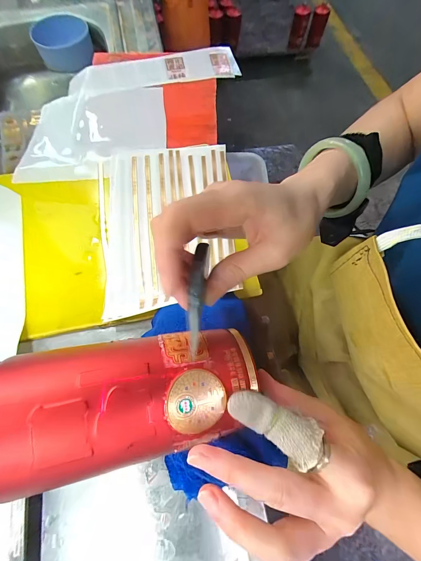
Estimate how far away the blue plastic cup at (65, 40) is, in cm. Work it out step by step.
Edges: (33, 43), (93, 44)
True size ~ 12.4 cm
Size in the image = sqrt((93 - 33)**2 + (44 - 43)**2) = 60 px
Focal length ~ 260 px
Depth = focal length * true size / size in the image = 260 * 12.4 / 60 = 53.7 cm
